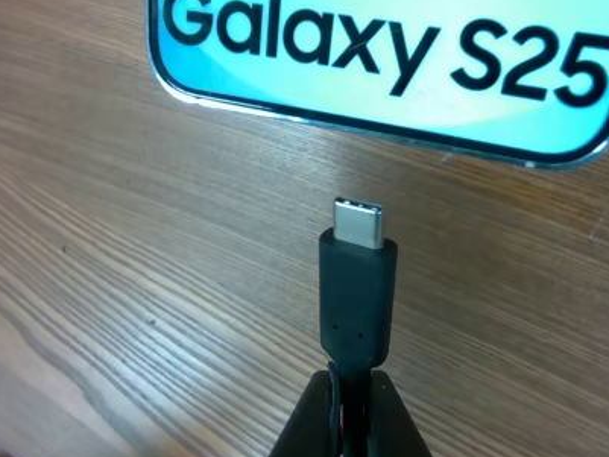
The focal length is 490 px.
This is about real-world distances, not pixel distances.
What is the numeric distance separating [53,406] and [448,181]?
0.348m

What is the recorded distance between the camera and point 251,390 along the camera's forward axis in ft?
1.079

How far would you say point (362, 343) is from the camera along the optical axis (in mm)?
86

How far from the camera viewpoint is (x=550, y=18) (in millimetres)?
60

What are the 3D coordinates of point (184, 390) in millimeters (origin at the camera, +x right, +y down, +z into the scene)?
(-81, 112, 352)

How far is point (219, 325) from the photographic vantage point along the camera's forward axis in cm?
34.1

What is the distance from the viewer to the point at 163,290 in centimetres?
36.2

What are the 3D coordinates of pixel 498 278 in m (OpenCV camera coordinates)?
(0.107, 0.028, 0.262)

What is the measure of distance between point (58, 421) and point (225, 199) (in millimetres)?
227

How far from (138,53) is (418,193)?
240 millimetres

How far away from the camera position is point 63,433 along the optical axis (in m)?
0.402

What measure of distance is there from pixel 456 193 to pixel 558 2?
22.0cm

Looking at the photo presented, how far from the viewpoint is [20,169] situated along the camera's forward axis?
0.430 metres

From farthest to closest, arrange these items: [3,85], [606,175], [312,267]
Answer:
[3,85] → [312,267] → [606,175]

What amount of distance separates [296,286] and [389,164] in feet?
0.315

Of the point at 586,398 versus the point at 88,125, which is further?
the point at 88,125

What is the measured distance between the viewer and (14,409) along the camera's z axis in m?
0.426

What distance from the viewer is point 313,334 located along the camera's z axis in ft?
1.016

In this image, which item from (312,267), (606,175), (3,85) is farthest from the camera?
(3,85)

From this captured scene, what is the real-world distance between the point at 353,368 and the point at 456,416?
21.3cm

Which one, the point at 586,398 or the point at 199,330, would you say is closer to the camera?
the point at 586,398

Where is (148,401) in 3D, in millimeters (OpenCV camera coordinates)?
(-110, 123, 366)

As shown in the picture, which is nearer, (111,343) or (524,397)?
(524,397)
